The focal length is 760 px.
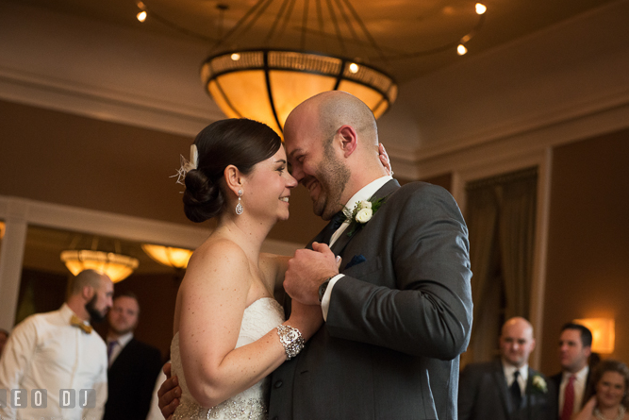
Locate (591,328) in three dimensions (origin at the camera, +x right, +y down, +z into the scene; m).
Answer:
(2.40, 1.03, 6.60)

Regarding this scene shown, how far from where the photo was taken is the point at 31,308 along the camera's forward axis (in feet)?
48.4

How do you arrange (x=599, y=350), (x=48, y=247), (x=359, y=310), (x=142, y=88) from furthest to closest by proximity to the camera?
1. (x=48, y=247)
2. (x=142, y=88)
3. (x=599, y=350)
4. (x=359, y=310)

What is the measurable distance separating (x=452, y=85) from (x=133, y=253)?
303 inches

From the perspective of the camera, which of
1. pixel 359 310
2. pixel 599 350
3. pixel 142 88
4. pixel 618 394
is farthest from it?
pixel 142 88

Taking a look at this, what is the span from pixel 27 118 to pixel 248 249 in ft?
18.7

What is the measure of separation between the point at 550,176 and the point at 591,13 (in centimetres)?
163

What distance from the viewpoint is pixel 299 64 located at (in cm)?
472

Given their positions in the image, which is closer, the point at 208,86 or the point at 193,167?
the point at 193,167

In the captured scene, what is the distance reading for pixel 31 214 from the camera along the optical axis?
7260mm

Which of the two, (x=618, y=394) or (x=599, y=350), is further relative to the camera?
(x=599, y=350)

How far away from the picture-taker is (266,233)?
2521 millimetres

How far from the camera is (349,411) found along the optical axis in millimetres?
1925

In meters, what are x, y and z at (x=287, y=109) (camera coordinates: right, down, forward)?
(-0.17, -0.64, 4.86)

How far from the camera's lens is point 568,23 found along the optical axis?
664cm

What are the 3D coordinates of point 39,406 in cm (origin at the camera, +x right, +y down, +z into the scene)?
(-184, 131, 513)

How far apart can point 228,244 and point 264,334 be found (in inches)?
11.2

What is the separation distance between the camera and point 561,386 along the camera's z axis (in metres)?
5.55

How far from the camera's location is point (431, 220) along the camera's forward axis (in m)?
1.92

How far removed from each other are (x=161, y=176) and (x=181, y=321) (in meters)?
5.86

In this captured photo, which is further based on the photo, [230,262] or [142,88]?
[142,88]

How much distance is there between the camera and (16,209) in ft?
23.6

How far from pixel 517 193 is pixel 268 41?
9.73 feet
